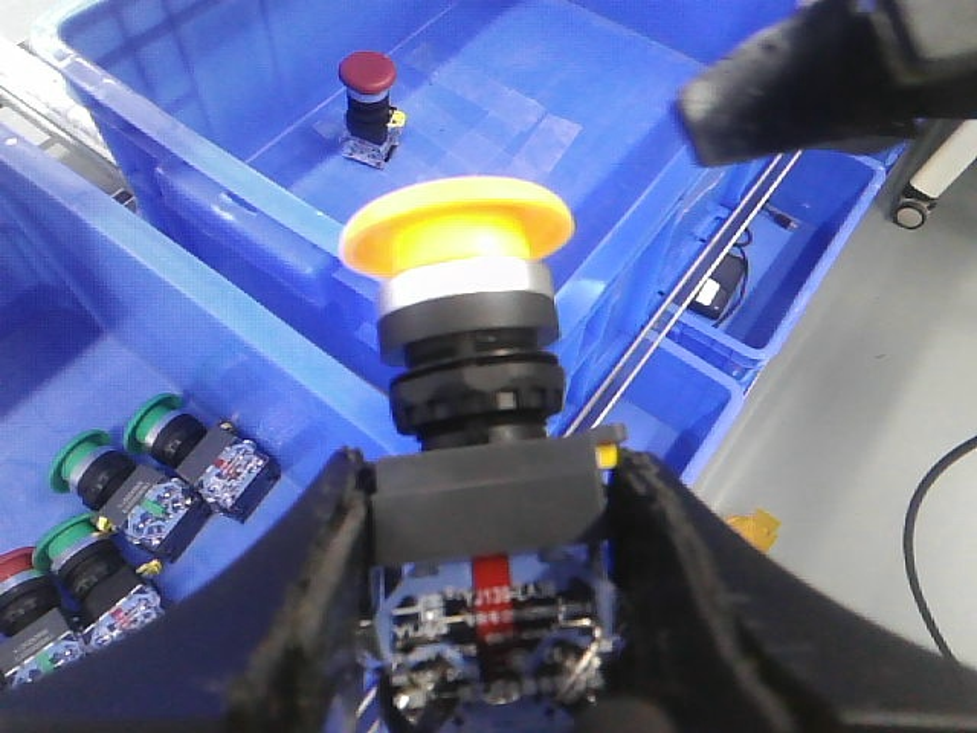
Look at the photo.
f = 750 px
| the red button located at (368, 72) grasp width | 41 millimetres |
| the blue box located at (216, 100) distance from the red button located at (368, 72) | 110 millimetres |
